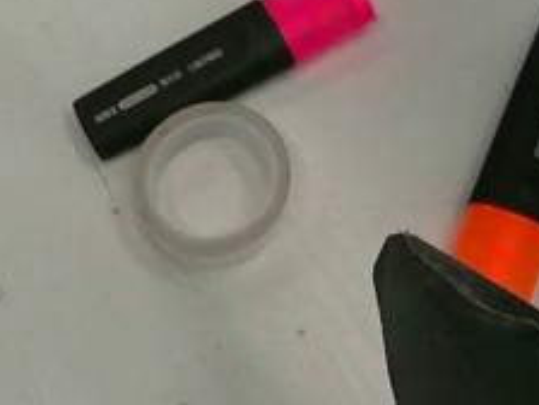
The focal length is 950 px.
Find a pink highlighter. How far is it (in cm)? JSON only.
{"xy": [222, 59], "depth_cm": 31.4}
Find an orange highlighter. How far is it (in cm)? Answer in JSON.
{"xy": [535, 150], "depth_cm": 29.1}
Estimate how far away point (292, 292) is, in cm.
30.2
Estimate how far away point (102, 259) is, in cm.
31.3
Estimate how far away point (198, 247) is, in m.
0.294
